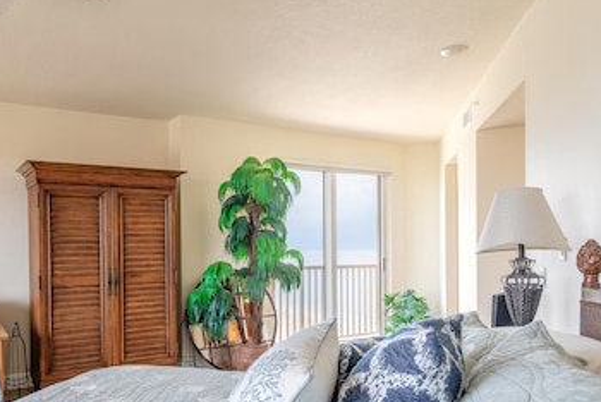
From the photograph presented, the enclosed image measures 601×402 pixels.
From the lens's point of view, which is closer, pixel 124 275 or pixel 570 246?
pixel 570 246

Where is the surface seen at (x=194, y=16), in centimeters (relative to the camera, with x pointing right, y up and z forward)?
(-59, 99, 253)

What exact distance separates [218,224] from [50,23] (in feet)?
7.61

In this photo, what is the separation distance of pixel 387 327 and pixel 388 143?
2.08m

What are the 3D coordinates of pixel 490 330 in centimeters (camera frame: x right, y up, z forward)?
(50, -36, 133)

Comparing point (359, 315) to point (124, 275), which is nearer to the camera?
point (124, 275)

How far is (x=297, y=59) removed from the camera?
3177 mm

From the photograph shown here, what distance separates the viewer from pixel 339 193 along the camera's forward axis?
5.39 m

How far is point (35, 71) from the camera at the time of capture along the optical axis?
3024 mm

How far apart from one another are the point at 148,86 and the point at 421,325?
309cm

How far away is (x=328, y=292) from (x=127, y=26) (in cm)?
355

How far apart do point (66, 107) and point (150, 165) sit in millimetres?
924

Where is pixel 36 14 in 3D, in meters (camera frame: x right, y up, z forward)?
(-1.41, 0.99, 2.33)

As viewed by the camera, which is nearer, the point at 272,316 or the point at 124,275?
the point at 124,275

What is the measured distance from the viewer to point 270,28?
273 cm

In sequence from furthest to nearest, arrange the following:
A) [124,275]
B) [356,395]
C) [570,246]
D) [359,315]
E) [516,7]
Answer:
1. [359,315]
2. [124,275]
3. [516,7]
4. [570,246]
5. [356,395]

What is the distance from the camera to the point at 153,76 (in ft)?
10.8

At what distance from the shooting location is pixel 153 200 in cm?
369

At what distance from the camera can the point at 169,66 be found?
10.3ft

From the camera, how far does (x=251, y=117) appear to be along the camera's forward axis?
4.42 meters

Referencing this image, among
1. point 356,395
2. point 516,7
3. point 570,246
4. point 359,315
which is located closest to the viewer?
point 356,395

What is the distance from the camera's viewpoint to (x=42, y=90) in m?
3.38

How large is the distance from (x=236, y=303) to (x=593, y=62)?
2.80 meters
